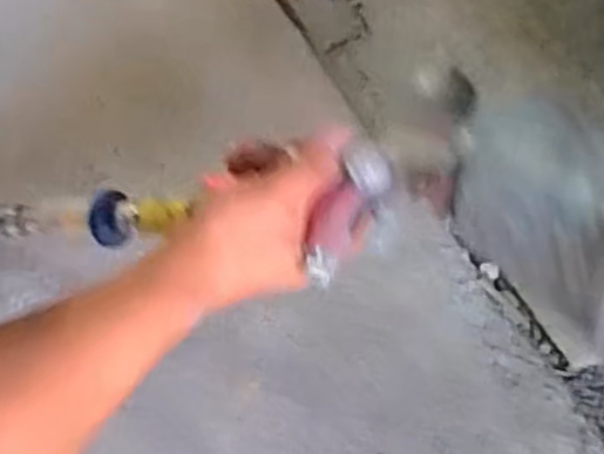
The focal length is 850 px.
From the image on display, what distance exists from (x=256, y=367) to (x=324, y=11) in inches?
13.38

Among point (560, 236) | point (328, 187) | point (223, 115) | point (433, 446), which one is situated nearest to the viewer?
point (560, 236)

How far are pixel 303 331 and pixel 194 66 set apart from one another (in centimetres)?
27.9

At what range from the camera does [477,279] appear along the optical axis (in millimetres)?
621

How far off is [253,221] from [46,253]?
259 millimetres

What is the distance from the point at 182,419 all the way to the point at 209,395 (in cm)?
2.4

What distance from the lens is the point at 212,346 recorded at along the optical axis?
0.587m

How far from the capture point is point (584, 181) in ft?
1.177

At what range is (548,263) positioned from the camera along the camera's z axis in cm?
36.8

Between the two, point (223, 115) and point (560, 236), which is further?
point (223, 115)

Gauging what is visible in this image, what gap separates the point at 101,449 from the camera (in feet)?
1.788

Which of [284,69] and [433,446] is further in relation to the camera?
[284,69]

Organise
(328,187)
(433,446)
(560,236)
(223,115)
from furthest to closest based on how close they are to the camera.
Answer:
(223,115)
(433,446)
(328,187)
(560,236)

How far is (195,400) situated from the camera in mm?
564

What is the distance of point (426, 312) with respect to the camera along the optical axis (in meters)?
0.591

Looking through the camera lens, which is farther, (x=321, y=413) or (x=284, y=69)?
(x=284, y=69)

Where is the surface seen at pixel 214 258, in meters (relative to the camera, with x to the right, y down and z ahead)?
(-0.046, 0.017, 0.445)

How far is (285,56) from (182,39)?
0.335ft

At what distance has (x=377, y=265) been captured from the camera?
61.3 cm

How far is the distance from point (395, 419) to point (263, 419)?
0.287 ft

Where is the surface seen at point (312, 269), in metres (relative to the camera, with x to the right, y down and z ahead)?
(0.006, 0.023, 0.460)

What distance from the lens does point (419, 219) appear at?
0.644 m

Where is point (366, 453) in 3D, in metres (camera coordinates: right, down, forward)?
(0.042, 0.146, 0.538)
